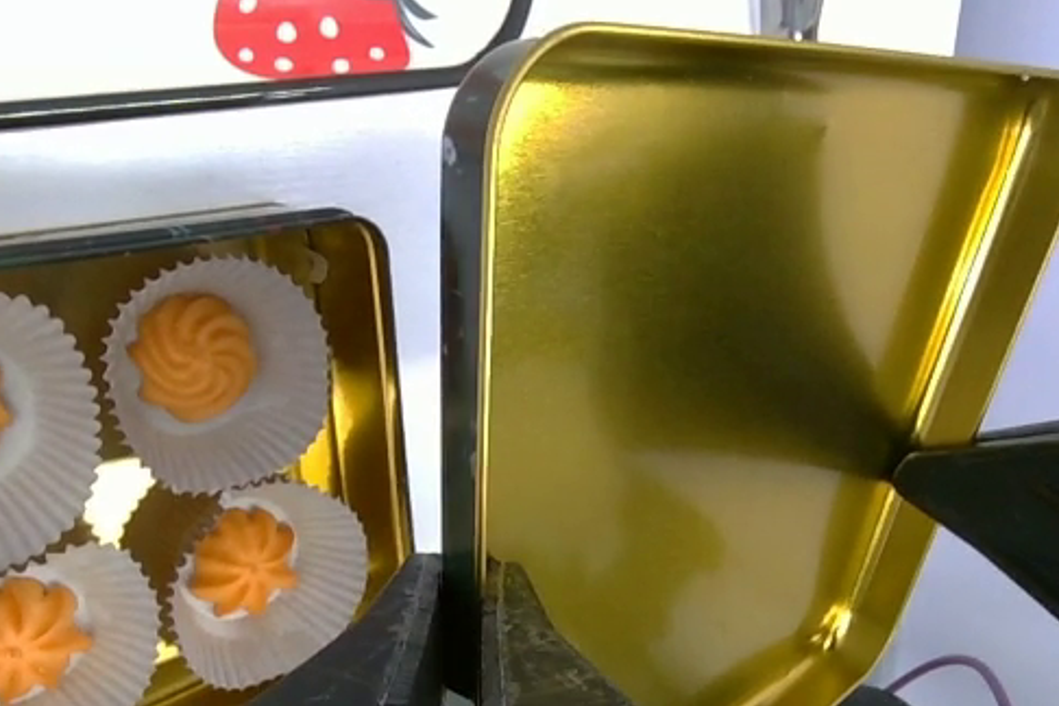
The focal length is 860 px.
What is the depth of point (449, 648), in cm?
13.0
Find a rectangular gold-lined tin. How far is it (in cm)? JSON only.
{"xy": [72, 271], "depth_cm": 23.5}
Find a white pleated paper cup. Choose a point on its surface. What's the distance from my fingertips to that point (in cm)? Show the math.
Where the fingertips would meet: at (465, 571), depth ≈ 14.9 cm
White pleated paper cup: at (258, 439), depth ≈ 29.4 cm
Forward = object depth − fingertip depth = 29.4 − 14.9 = 14.5 cm
Right of the fingertips ≈ -7.7 cm
Down from the fingertips ≈ -3.0 cm
Straight-line distance = √(forward² + right² + down²) = √(14.5² + (-7.7)² + (-3.0)²) = 16.7 cm
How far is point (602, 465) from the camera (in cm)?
17.0
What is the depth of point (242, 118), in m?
0.278
